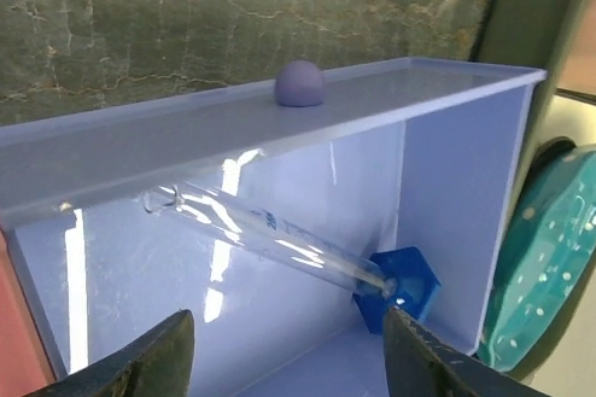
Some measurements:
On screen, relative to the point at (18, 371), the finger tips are higher.
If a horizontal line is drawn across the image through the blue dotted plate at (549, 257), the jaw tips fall below it.
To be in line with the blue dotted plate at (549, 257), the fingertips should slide 0.222m right.
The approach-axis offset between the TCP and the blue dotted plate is 0.176m.
